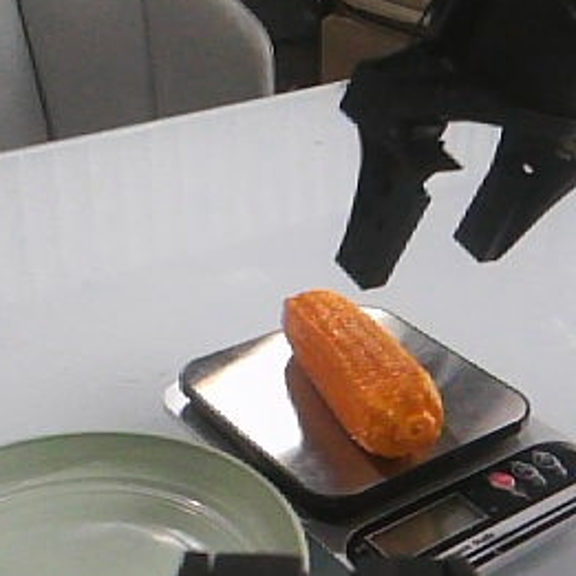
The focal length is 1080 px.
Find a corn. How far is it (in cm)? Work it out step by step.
Pixel: (380, 393)
Edge pixels: (325, 400), (399, 340)
Apparent size = √((399 − 325)² + (400 − 340)²) = 95 px
Real size ≈ 4.5 cm
Depth = focal length × real size / apparent size = 1080 × 4.5 / 95 = 51.2 cm
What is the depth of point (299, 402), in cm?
53.6
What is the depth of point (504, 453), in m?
0.523
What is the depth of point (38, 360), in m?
0.642
